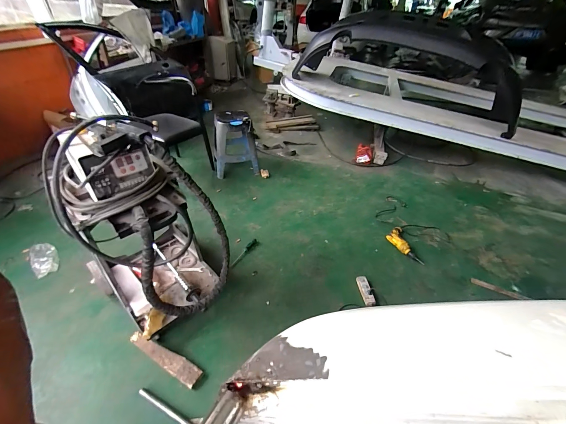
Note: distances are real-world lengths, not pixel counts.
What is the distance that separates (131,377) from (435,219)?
2.14 meters

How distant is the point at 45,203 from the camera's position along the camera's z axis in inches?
81.36

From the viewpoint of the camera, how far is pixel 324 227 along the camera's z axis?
76.63 inches

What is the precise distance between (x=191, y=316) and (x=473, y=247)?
6.265 feet

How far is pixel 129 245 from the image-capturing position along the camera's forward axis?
1.70 meters

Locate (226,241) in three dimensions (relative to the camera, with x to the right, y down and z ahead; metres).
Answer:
(-0.236, 0.124, 1.152)

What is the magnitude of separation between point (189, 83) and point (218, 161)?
0.65 m

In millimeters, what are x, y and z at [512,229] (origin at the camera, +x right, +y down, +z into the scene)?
(1769, 136, 2114)

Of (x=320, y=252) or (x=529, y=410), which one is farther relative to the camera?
(x=320, y=252)

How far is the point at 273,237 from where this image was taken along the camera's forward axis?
6.037ft

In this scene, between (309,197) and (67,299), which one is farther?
(309,197)

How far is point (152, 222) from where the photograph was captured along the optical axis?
98.3 cm

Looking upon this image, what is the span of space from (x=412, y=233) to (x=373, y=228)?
279 millimetres

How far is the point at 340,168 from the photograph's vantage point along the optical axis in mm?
2635

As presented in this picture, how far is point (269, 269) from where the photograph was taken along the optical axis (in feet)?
5.21

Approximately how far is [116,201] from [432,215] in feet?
6.98

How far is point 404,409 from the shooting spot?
0.753ft

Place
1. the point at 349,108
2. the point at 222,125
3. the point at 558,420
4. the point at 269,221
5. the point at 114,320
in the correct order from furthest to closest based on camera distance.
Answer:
the point at 349,108
the point at 222,125
the point at 269,221
the point at 114,320
the point at 558,420

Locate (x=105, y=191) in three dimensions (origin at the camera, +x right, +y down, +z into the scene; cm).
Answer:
(-59.9, -6.8, 92.7)

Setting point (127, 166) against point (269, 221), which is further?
point (269, 221)

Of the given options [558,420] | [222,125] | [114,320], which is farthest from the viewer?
[222,125]

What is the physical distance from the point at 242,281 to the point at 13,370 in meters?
1.32

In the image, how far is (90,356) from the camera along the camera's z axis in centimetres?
116.7
